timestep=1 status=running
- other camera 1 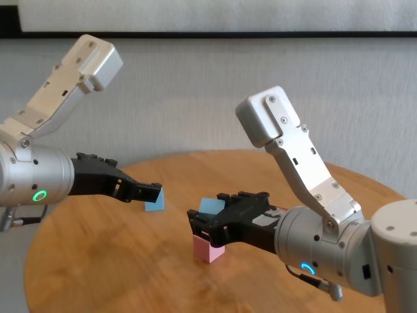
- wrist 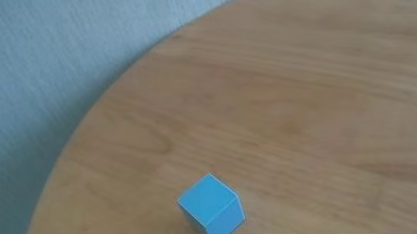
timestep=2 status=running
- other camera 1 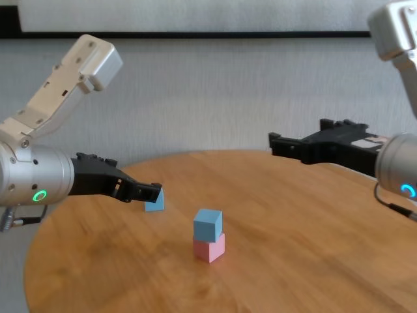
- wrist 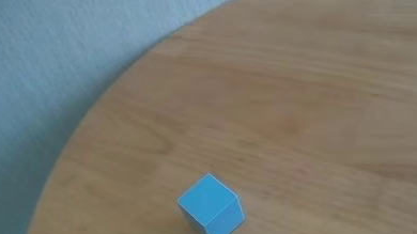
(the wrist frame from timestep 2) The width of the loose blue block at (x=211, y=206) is 4 cm.
